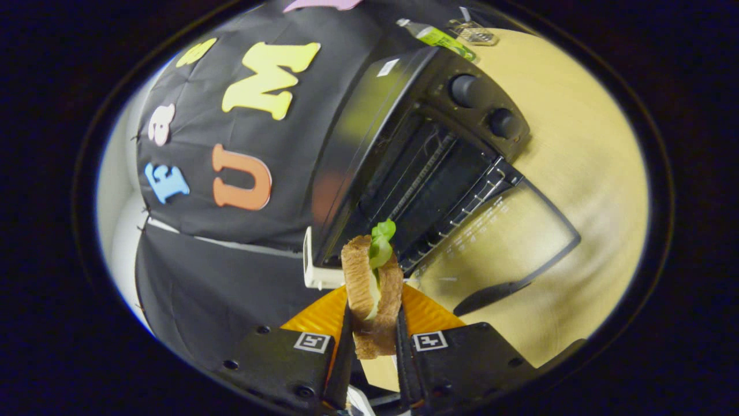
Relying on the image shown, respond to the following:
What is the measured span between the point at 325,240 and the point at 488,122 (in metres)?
0.236

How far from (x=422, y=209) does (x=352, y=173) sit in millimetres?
183

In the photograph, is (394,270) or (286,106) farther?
(286,106)

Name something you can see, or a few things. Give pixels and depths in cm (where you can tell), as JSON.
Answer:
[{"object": "sandwich", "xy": [372, 294], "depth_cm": 10.0}, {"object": "toaster oven", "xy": [415, 156]}, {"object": "orange plate", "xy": [429, 315], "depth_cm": 8.4}]

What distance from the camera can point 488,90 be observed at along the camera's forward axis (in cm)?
10.2

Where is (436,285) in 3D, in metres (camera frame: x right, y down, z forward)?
(0.107, 0.148, 0.284)

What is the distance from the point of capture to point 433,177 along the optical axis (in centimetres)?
29.7

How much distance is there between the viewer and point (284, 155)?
22.80 inches

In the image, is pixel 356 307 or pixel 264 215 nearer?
pixel 356 307

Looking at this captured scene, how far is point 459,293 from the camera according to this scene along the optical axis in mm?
239

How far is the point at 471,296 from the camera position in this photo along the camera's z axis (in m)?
0.219

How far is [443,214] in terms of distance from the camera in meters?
0.267

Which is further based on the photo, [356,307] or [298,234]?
[298,234]

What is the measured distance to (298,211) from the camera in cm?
73.9

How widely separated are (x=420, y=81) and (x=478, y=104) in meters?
0.058

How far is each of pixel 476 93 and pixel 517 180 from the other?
0.411 ft

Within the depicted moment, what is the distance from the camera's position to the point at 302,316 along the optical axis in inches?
3.29

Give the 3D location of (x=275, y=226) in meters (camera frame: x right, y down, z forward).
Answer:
(-0.452, 0.079, 0.759)
